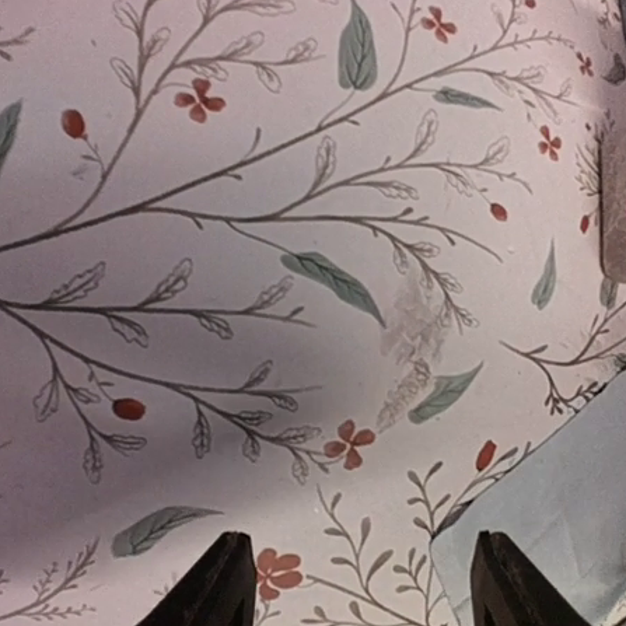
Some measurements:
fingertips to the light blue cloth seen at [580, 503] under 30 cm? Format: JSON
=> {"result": true}
